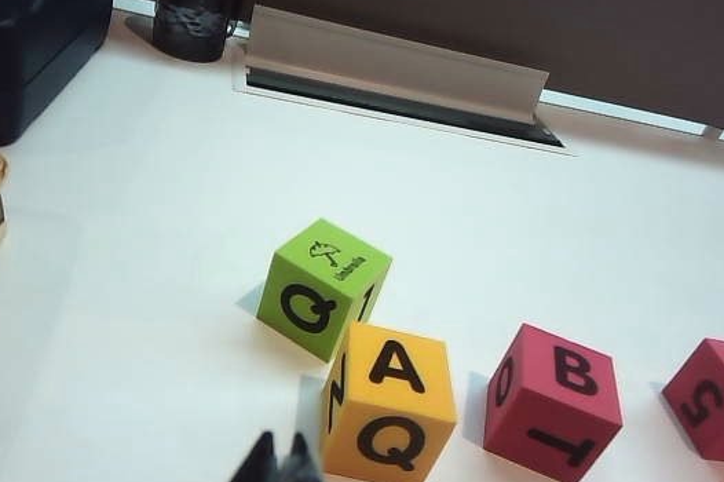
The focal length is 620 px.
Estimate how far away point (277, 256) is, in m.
0.341
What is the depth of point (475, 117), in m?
0.735
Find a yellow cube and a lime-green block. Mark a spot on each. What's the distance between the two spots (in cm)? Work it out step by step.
Yellow cube: at (387, 398), depth ≈ 27.4 cm
Lime-green block: at (325, 277), depth ≈ 33.3 cm
Gap across the image ≈ 5.4 cm
Depth gap = 33.3 - 27.4 = 5.9 cm
Straight-line distance = √(gap across the image² + depth gap²) = √(5.4² + 5.9²) = 8.0 cm
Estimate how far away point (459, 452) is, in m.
0.325
